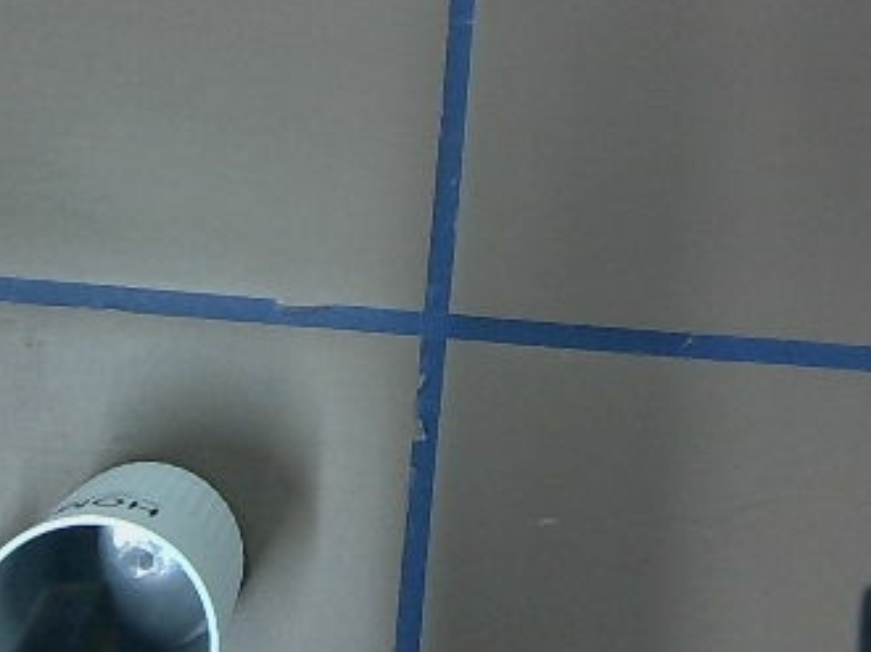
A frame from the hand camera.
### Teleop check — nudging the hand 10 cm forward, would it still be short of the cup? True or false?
True

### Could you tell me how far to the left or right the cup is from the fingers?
The left/right gap between the gripper fingers and the cup measures 8.9 cm to the left.

